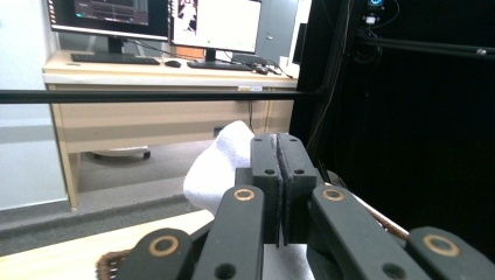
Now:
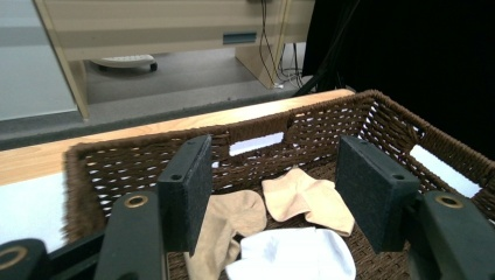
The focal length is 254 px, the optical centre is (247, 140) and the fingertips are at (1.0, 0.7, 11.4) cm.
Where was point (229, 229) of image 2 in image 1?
out of view
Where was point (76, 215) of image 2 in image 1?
out of view
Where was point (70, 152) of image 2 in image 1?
[101, 261]
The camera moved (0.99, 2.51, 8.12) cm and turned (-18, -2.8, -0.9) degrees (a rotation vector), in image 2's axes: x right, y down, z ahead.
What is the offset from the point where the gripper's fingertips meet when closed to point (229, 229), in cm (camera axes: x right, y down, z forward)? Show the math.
Match in image 1: out of view, so can't triangulate
Depth ≈ 26.9 cm
Right of the camera = (x − centre x) × depth ÷ focal length = (229 − 247) × 26.9 ÷ 254 = -1.9 cm
Down from the camera = (y − centre y) × depth ÷ focal length = (229 − 140) × 26.9 ÷ 254 = 9.4 cm
From the fingertips = (right, down, depth) − fingertips = (-1.9, 9.4, 26.9) − (1.0, 0.7, 11.4) = (-2.9, 8.7, 15.5) cm
Would the fingertips close on that exact spot? no
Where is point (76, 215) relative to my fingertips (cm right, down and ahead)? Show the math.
Match in image 1: out of view, so can't triangulate
Depth ≈ 17.0 cm
Right of the camera ≈ -11.6 cm
Down from the camera ≈ 5.1 cm
From the fingertips = (right, down, depth) − fingertips = (-11.6, 5.1, 17.0) − (1.0, 0.7, 11.4) = (-12.6, 4.4, 5.6) cm
Would the fingertips close on that exact spot? no
